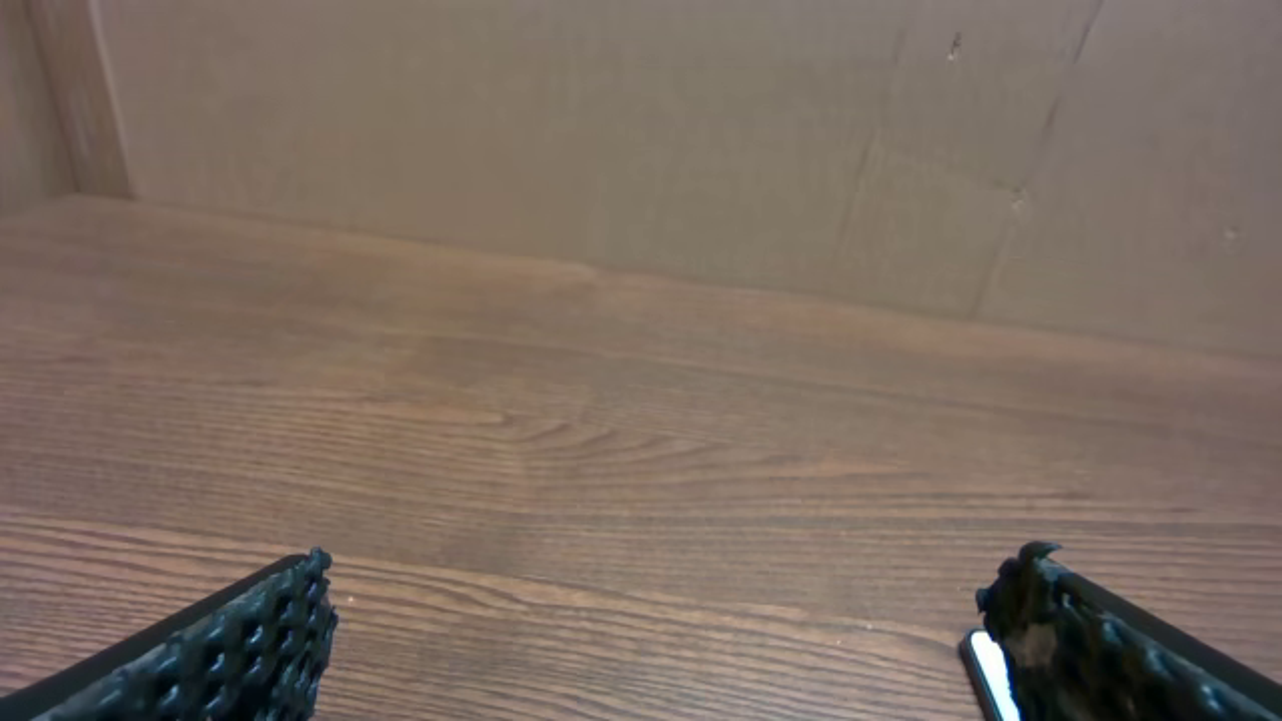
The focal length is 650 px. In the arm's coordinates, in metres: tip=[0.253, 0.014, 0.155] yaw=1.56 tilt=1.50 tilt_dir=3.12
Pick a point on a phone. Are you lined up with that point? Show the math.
Phone: pixel (976, 657)
Spot straight below the gripper: below the picture
Gap right in the picture ~ 0.176 m
Gap up in the picture ~ 0.118 m
Picture right, in the arm's axes = (cos(yaw), sin(yaw)) = (cos(1.56), sin(1.56)) = (0.011, 1.000)
Picture up, in the arm's axes = (-sin(yaw), cos(yaw)) = (-1.000, 0.011)
Move = gap right * picture right + gap up * picture up = 0.176 * (0.011, 1.000) + 0.118 * (-1.000, 0.011) = (-0.116, 0.177) m
New position = tip + move = (0.253, 0.014) + (-0.116, 0.177) = (0.137, 0.191) m
Distance to move = sqrt((-0.116)**2 + 0.177**2) = 0.212 m
Lined up (within 0.02 m)? 0.212 >= 0.02, so no
